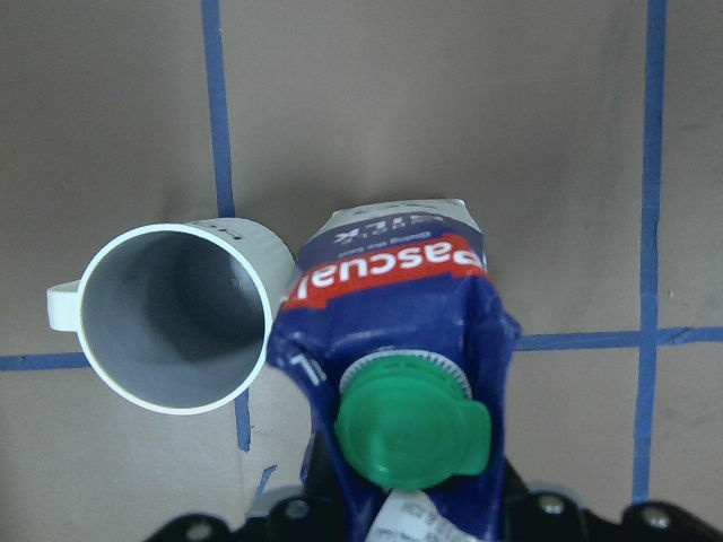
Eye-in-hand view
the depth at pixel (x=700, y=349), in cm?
31.0 cm from the camera.
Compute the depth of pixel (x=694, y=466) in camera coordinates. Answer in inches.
I'd estimate 12.7 in.
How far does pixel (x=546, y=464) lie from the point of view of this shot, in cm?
That's 32.6 cm.
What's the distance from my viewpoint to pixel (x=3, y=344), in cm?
33.0 cm, roughly.
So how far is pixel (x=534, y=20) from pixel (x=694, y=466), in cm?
Roughly 28.3 cm in a straight line.
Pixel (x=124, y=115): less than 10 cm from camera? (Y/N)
N.
